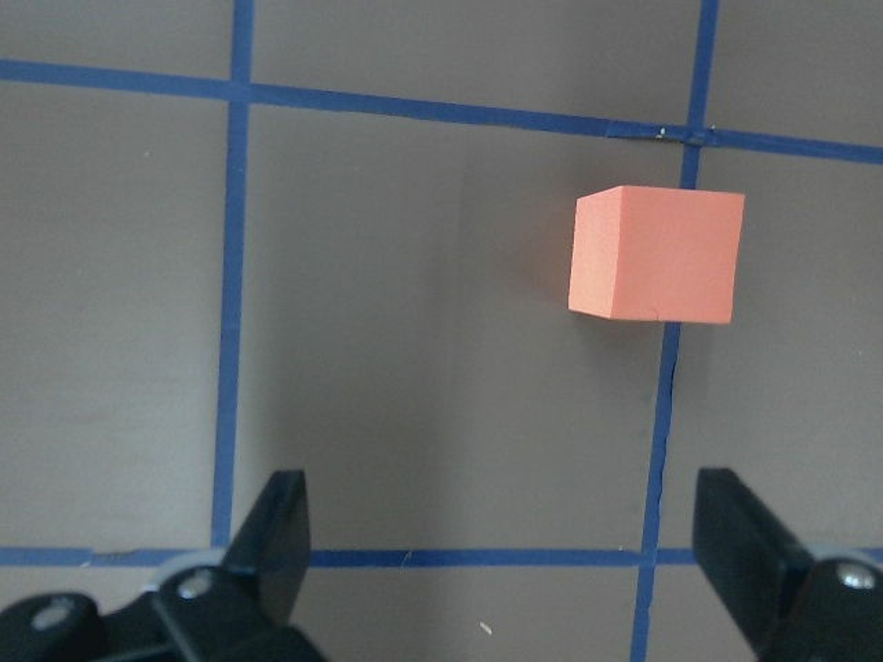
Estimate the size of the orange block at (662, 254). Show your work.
Actual size ≈ 7.6 cm
Opposite edges: (574, 248), (736, 260)
Apparent size = √((736 − 574)² + (260 − 248)²) = 162 px
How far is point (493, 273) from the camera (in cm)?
32.9
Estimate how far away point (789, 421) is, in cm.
35.8
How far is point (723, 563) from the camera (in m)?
0.128
